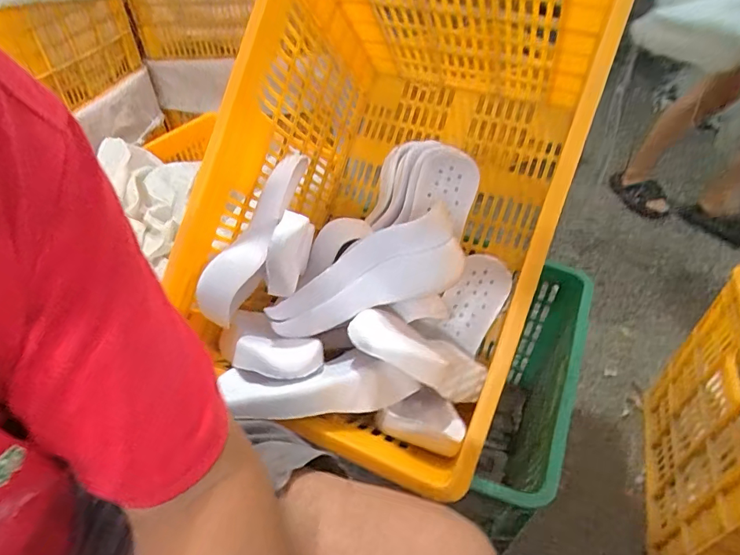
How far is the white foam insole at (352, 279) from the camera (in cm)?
64.8
